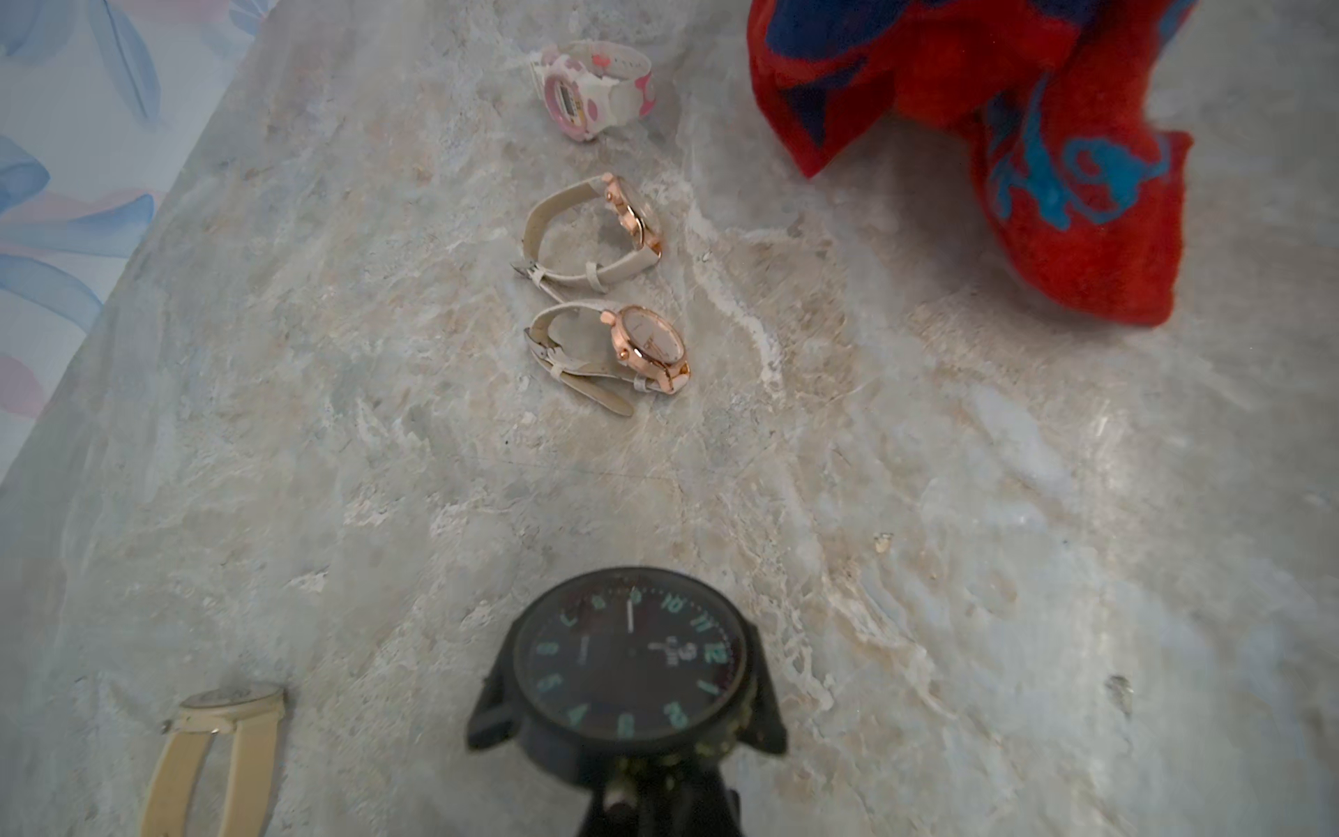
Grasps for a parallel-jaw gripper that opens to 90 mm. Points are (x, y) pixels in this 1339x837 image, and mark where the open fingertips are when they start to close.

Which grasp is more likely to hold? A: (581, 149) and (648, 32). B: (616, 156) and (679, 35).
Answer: A

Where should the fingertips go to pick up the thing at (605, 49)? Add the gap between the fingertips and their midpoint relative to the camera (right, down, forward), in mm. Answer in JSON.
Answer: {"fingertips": [[563, 146], [628, 29]], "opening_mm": 68, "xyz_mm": [-31, -155, 227]}

